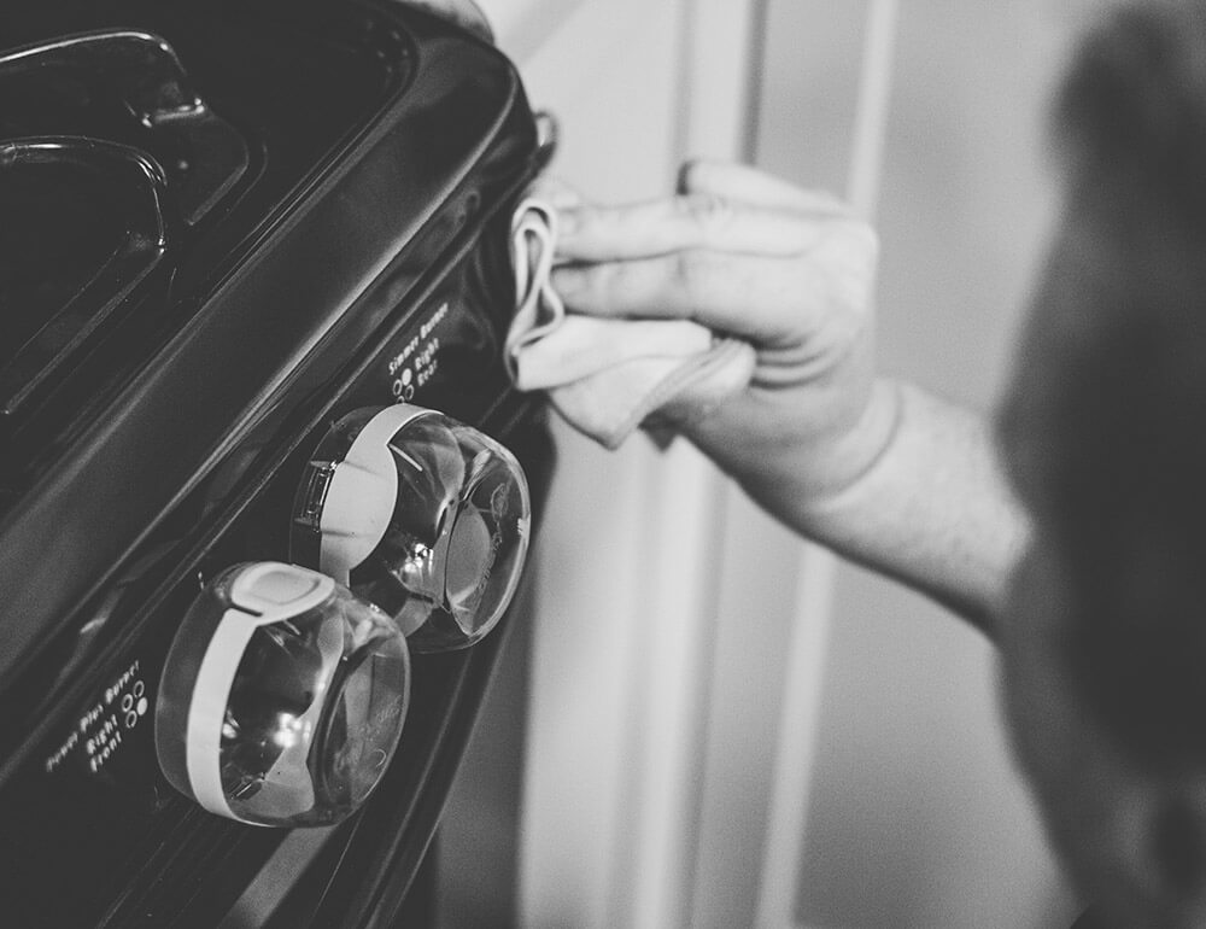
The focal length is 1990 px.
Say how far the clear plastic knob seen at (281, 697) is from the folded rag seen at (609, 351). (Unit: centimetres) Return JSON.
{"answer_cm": 22.0}
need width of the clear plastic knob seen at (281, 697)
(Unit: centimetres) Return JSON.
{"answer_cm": 6.8}
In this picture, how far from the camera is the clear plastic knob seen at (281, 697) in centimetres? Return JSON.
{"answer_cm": 54.9}
